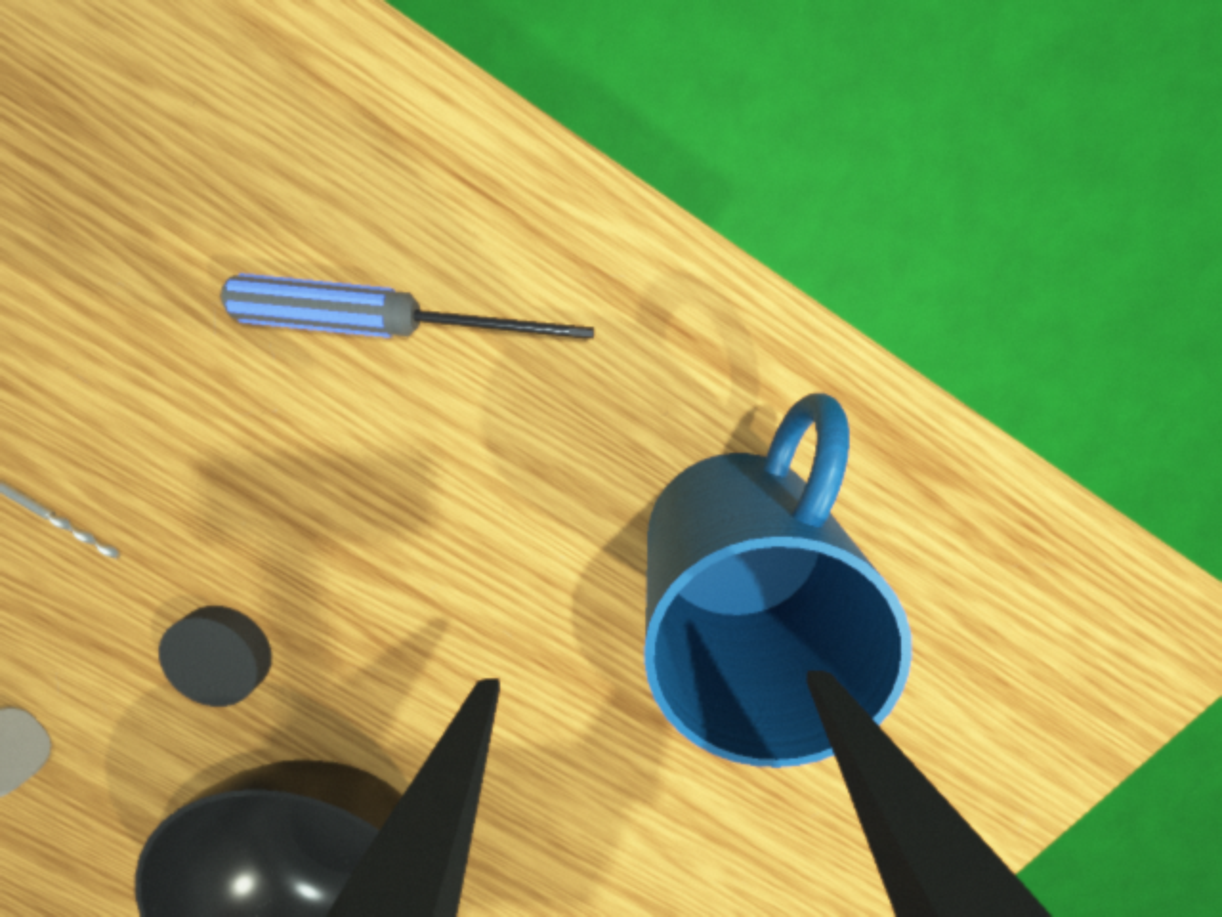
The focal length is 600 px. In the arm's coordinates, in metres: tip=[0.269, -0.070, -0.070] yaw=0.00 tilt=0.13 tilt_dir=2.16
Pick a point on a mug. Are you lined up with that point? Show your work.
Mug: at (766, 598)
Where the gripper would land: (653, 632)
Offset right in the image ≈ 0.051 m
Offset up in the image ≈ -0.036 m (measured parallel to the ground, though from here the point appears above the landing spot)
Image right, in the arm's axes = (cos(yaw), sin(yaw)) = (cos(0.00), sin(0.00)) = (1.000, 0.000)
Image up, in the arm's axes = (-sin(yaw), cos(yaw)) = (0.000, 1.000)
Move = offset right * image right + offset up * image up = 0.051 * (1.000, 0.000) + (-0.036) * (0.000, 1.000) = (0.051, -0.036) m
Goal = tip + move = (0.269, -0.070) + (0.051, -0.036) = (0.320, -0.106) m
Distance to move = sqrt(0.051^2 + (-0.036)^2) = 0.062 m
Lined up (within 0.02 m)? 0.062 >= 0.02, so no
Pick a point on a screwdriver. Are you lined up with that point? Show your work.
Screwdriver: at (356, 308)
Where the gripper would land: (653, 632)
Offset right in the image ≈ -0.117 m
Offset up in the image ≈ 0.096 m
Image right, in the arm's axes = (cos(yaw), sin(yaw)) = (cos(0.00), sin(0.00)) = (1.000, 0.000)
Image up, in the arm's axes = (-sin(yaw), cos(yaw)) = (0.000, 1.000)
Move = offset right * image right + offset up * image up = -0.117 * (1.000, 0.000) + 0.096 * (0.000, 1.000) = (-0.117, 0.096) m
Goal = tip + move = (0.269, -0.070) + (-0.117, 0.096) = (0.152, 0.026) m
Distance to move = sqrt((-0.117)^2 + 0.096^2) = 0.151 m
Lined up (within 0.02 m)? 0.151 >= 0.02, so no
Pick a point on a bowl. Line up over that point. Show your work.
Bowl: at (264, 843)
Where the gripper would land: (653, 632)
Offset right in the image ≈ -0.213 m
Offset up in the image ≈ -0.186 m
Image right, in the arm's axes = (cos(yaw), sin(yaw)) = (cos(0.00), sin(0.00)) = (1.000, 0.000)
Image up, in the arm's axes = (-sin(yaw), cos(yaw)) = (0.000, 1.000)
Move = offset right * image right + offset up * image up = -0.213 * (1.000, 0.000) + (-0.186) * (0.000, 1.000) = (-0.213, -0.186) m
Goal = tip + move = (0.269, -0.070) + (-0.213, -0.186) = (0.056, -0.256) m
Distance to move = sqrt((-0.213)^2 + (-0.186)^2) = 0.283 m
Lined up before moving (within 0.02 m)? 0.283 >= 0.02, so no
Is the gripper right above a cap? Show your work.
Cap: at (214, 656)
Where the gripper would land: (653, 632)
Offset right in the image ≈ -0.214 m
Offset up in the image ≈ -0.066 m
Image right, in the arm's axes = (cos(yaw), sin(yaw)) = (cos(0.00), sin(0.00)) = (1.000, 0.000)
Image up, in the arm's axes = (-sin(yaw), cos(yaw)) = (0.000, 1.000)
Move = offset right * image right + offset up * image up = -0.214 * (1.000, 0.000) + (-0.066) * (0.000, 1.000) = (-0.214, -0.066) m
Goal = tip + move = (0.269, -0.070) + (-0.214, -0.066) = (0.055, -0.136) m
Distance to move = sqrt((-0.214)^2 + (-0.066)^2) = 0.224 m
Lined up (within 0.02 m)? 0.224 >= 0.02, so no
